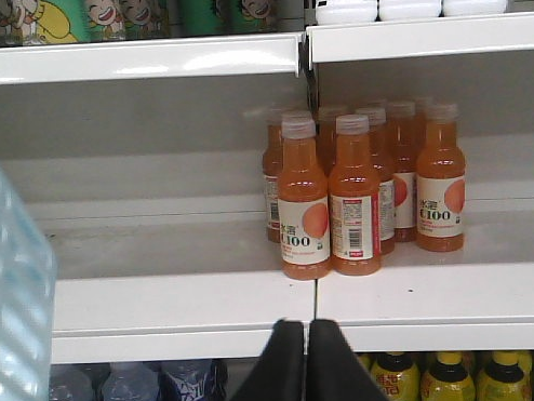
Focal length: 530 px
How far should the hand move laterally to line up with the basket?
11.7 centimetres to the left
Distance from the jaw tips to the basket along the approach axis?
9.6 centimetres
